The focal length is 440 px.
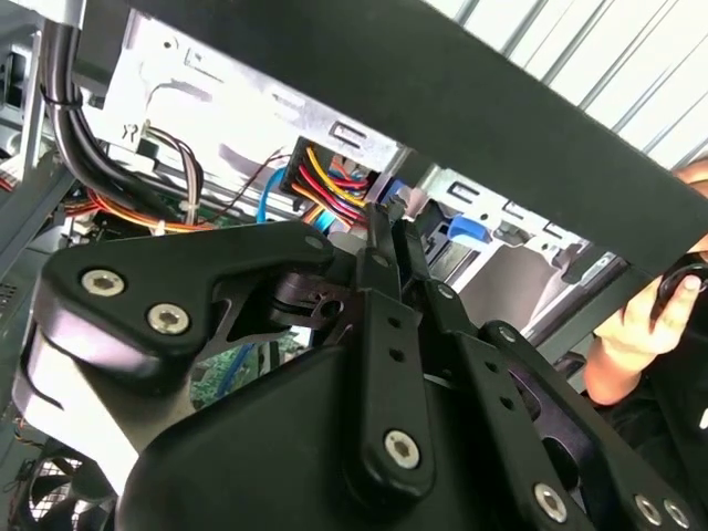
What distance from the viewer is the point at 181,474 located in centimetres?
5.5

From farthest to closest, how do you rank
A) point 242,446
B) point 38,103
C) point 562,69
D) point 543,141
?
1. point 562,69
2. point 38,103
3. point 543,141
4. point 242,446

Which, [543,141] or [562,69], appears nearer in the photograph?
[543,141]

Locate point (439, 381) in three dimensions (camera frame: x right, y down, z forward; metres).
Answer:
(0.019, 0.026, 0.097)

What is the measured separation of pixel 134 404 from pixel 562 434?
0.292 feet

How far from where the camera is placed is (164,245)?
0.282ft

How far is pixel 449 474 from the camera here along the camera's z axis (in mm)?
74

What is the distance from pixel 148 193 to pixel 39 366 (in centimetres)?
16.6

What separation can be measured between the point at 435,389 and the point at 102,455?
0.204 feet

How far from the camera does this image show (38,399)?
0.077 meters

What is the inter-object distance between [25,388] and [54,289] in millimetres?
26

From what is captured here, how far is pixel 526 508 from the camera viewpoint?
6.3cm

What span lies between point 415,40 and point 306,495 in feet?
0.365

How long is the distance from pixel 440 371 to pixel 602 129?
0.320ft

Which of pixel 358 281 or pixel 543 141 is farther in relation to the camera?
pixel 543 141

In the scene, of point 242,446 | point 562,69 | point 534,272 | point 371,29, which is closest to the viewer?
point 242,446

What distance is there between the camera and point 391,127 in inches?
5.20

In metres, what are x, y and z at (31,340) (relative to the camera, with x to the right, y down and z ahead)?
(-0.055, 0.013, 0.075)

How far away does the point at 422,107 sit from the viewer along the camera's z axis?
0.129 metres

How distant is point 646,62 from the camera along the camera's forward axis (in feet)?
1.005

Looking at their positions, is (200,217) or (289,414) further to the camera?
(200,217)

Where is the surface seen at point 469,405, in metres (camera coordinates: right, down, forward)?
(0.023, 0.028, 0.087)

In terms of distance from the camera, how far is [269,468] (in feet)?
0.198
